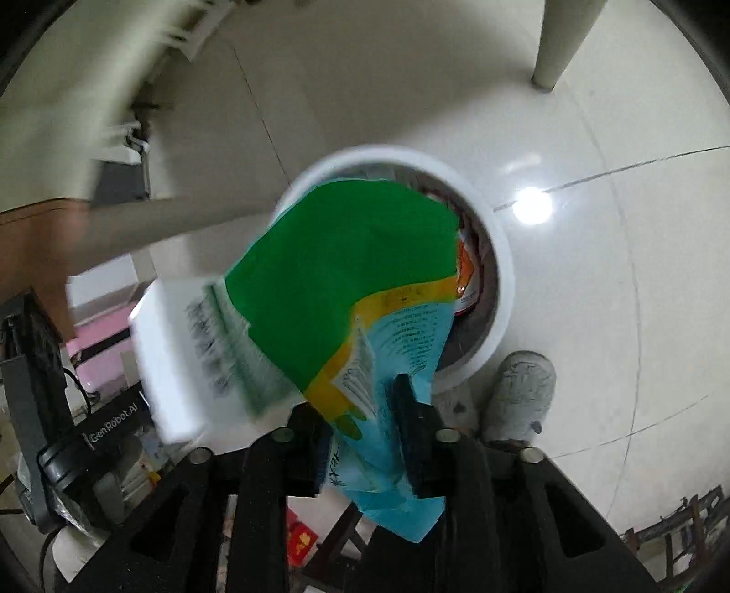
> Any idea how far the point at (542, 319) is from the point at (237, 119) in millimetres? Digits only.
741
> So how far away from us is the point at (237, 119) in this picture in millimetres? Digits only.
491
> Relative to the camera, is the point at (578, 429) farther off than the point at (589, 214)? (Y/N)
Y
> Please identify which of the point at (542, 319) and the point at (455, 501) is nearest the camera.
point at (455, 501)
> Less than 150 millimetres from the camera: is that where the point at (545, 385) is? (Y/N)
N
